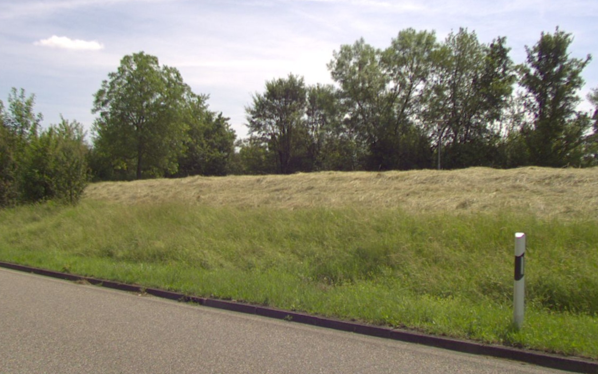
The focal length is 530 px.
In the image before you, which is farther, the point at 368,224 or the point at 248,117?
the point at 248,117

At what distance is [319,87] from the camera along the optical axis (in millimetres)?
48127

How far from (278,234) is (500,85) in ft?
99.8

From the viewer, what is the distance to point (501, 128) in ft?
129

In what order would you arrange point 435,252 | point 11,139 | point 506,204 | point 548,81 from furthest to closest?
point 548,81 > point 11,139 > point 506,204 > point 435,252

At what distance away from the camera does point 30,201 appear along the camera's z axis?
2611 cm

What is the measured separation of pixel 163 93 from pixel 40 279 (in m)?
30.0

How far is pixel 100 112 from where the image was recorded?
39.1m

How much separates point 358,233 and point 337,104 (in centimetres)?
3396

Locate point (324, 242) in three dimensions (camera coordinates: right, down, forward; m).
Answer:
(0.53, 1.15, 11.39)

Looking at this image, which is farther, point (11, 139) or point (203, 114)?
point (203, 114)

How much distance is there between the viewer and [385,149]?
38.9m

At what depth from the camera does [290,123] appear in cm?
5108

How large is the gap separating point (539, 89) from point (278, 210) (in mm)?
27878

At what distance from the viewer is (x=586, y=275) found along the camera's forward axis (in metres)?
7.45

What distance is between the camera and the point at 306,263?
34.0 feet

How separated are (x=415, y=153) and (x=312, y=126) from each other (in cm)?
1345

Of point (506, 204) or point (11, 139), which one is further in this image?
point (11, 139)

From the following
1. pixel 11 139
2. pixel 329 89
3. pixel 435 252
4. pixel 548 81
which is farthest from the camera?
pixel 329 89

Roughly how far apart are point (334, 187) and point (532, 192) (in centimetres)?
594

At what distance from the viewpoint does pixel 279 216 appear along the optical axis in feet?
42.9

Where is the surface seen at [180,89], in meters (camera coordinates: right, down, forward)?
(-9.53, -7.62, 41.60)

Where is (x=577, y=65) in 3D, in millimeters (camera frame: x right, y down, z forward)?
(17822, -7626, 35149)
